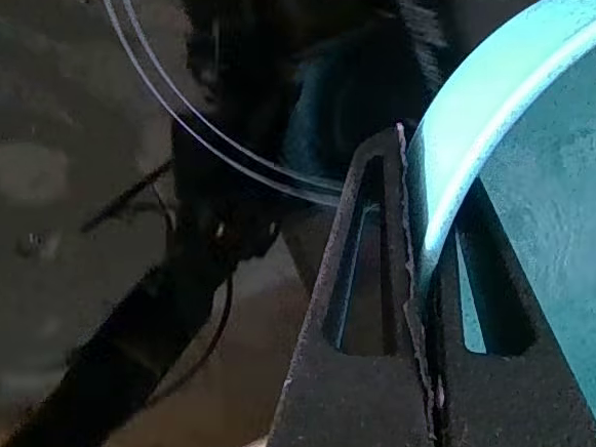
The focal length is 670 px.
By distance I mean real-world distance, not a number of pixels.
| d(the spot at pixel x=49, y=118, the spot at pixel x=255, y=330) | 9.8 centimetres |
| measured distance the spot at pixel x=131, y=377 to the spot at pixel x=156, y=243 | 4.8 centimetres |
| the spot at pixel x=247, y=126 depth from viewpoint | 22.3 centimetres |
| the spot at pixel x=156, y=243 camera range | 23.0 centimetres |
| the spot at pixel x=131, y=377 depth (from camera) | 23.9 centimetres |
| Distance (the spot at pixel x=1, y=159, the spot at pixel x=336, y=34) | 11.6 centimetres |
